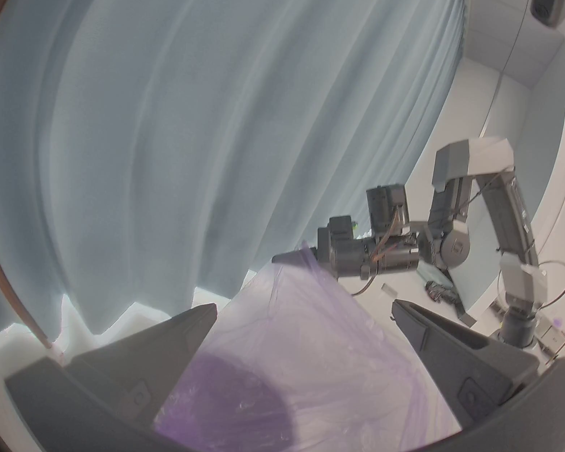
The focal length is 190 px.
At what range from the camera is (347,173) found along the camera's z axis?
659mm

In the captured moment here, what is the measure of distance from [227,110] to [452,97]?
266.3 cm

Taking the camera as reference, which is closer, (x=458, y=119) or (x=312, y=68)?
(x=312, y=68)

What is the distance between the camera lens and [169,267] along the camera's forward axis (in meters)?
0.35

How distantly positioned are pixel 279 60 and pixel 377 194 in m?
0.31

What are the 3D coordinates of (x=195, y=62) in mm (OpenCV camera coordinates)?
(-127, -221, 192)

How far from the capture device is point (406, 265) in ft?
0.72

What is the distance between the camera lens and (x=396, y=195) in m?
0.20

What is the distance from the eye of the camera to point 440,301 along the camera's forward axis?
1.11 m

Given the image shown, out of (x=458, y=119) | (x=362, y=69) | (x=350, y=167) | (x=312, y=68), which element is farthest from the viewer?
(x=458, y=119)

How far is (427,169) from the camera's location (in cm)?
179.0

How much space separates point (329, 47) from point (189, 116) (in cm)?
29.3

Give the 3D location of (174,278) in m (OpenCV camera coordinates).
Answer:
(-0.227, 0.111, 0.364)

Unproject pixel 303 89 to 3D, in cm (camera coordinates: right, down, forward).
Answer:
(3.6, -26.2, 30.5)

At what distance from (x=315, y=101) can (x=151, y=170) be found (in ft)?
1.06

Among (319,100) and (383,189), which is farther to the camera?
(319,100)

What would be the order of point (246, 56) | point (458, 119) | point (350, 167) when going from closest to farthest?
point (246, 56) → point (350, 167) → point (458, 119)

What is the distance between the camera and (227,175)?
0.38 metres

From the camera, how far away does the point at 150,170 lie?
0.27 m

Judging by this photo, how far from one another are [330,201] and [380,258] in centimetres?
50.0

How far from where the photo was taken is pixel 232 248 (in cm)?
45.5

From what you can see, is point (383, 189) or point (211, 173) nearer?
point (383, 189)

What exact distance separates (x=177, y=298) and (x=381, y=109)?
0.86m
